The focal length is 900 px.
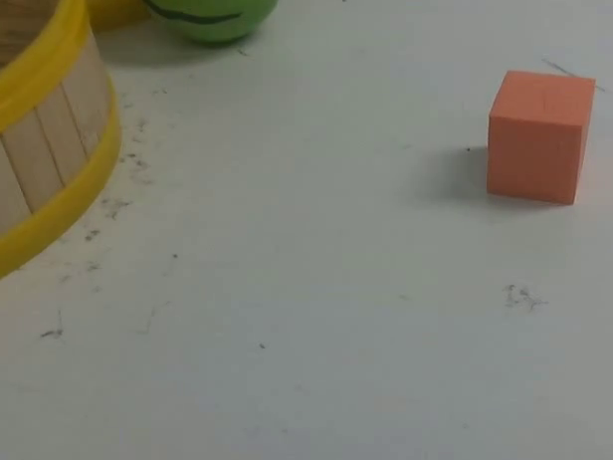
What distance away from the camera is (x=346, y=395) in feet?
0.942

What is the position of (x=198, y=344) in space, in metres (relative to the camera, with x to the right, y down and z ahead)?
(-0.037, 0.039, 0.313)

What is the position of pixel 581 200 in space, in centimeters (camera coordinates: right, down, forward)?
(10.6, -1.2, 34.4)

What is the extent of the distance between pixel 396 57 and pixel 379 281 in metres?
0.154

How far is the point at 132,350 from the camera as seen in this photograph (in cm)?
31.4

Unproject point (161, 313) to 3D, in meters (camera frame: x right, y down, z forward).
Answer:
(-0.052, 0.030, 0.326)

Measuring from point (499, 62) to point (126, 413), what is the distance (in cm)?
24.3

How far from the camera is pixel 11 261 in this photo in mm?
349

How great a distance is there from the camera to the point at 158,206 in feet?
1.227

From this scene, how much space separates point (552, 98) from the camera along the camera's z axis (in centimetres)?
33.6

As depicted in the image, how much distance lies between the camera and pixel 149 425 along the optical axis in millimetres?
288

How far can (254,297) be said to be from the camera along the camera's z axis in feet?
1.072

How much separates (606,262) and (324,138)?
0.449ft

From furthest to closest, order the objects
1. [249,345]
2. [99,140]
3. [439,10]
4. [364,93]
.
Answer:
[439,10] → [364,93] → [99,140] → [249,345]

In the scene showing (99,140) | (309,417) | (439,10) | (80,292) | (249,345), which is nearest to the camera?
(309,417)

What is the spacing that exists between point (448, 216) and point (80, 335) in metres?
0.143

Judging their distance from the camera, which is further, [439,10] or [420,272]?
[439,10]

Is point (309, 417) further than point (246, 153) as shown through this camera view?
No

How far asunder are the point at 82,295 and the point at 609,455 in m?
0.195

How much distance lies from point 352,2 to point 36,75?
0.669 feet

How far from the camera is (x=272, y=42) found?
18.31 inches

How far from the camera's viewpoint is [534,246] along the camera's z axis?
329mm

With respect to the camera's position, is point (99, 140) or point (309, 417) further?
point (99, 140)
